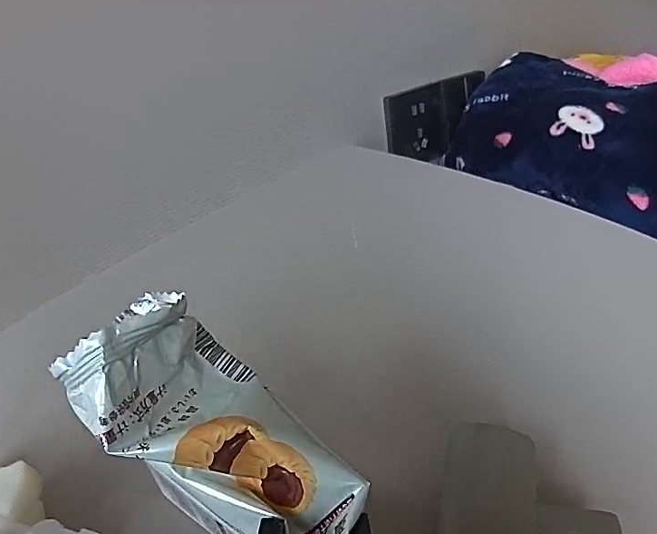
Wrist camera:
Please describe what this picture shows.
A pale, shiny snack packet printed with two filled biscuits is in the foreground before a light grey surface, with a dark socket panel and a navy plush fabric bearing a rabbit face and strawberries in the background.
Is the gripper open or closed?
Partly open, with its tips apart.
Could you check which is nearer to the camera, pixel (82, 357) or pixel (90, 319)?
pixel (82, 357)
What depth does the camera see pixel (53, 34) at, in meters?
0.309
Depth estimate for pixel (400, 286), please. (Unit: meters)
0.318
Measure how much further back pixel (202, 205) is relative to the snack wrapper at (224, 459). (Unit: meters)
0.314
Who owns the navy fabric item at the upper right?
The photo does not show who owns it.
